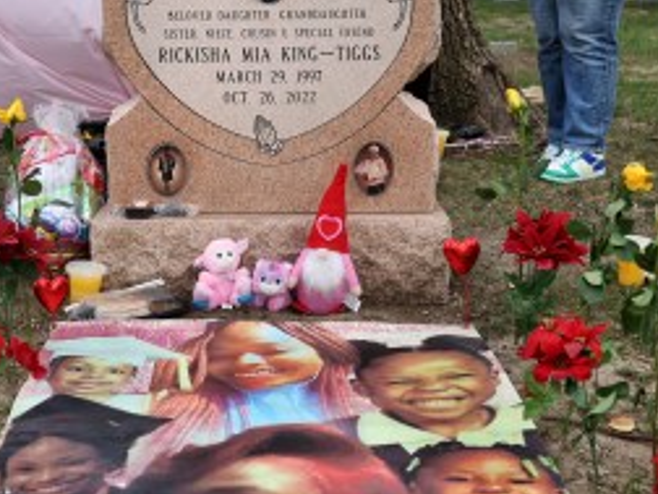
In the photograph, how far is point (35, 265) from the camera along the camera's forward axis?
106 inches

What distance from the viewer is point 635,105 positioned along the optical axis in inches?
301

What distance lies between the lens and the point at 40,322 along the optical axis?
3440 mm

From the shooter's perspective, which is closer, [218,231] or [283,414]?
[283,414]

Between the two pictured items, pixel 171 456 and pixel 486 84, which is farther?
pixel 486 84

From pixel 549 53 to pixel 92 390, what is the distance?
319cm

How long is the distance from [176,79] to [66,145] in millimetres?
732

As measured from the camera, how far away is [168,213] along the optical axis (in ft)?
12.0

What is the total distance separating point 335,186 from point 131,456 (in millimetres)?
1476

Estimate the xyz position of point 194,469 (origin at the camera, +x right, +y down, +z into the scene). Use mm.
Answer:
(-261, 426, 2219)

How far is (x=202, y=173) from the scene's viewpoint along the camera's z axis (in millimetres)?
3740

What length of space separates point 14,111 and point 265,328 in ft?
2.89

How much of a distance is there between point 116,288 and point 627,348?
156cm

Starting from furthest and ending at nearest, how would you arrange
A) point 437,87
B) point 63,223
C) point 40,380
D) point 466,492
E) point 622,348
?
point 437,87 > point 63,223 > point 622,348 > point 40,380 > point 466,492

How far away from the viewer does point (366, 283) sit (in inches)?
146

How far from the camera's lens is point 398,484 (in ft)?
7.15

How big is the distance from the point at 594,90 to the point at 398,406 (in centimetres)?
273

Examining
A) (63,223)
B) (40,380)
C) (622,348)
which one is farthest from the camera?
(63,223)

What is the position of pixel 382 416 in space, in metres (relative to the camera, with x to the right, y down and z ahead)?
(0.11, 0.36, 2.46)

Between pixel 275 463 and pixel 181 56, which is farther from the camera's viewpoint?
pixel 181 56

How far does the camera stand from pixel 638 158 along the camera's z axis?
5.80 m

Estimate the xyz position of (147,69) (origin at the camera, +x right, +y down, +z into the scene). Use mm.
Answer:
(-596, -582, 3678)

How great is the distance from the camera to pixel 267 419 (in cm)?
243
